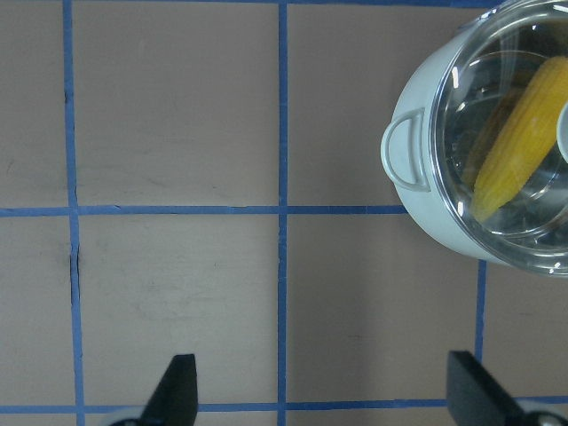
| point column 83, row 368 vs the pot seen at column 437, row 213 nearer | the pot seen at column 437, row 213 |
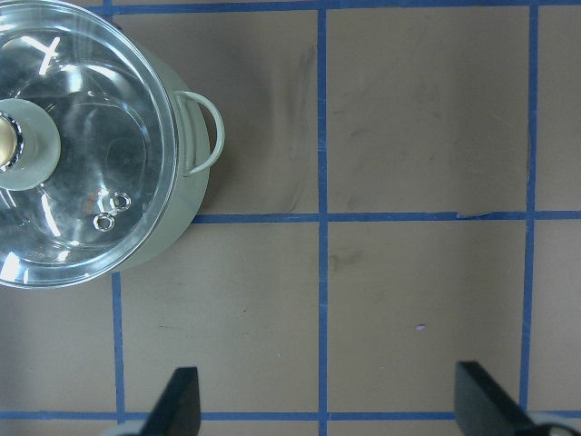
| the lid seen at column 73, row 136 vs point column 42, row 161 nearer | point column 42, row 161 |
